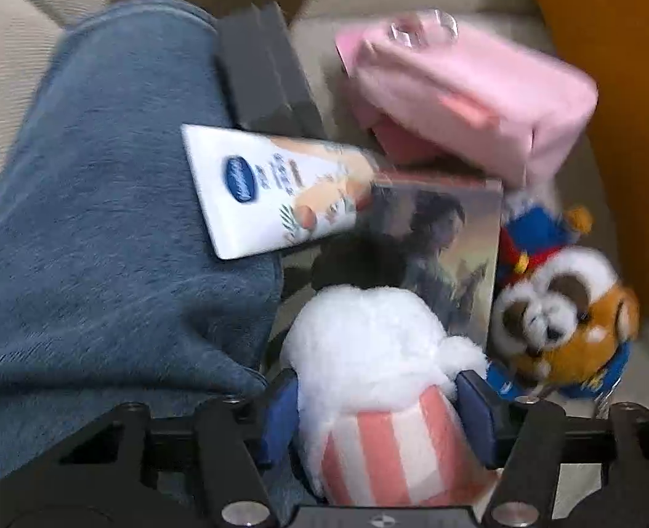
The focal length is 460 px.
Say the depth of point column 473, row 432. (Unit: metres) 0.104
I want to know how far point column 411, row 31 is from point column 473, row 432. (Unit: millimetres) 178
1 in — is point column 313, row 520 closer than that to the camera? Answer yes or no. No.
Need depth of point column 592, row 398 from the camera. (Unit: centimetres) 19.5
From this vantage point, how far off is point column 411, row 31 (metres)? 0.196
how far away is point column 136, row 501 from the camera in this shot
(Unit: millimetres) 61
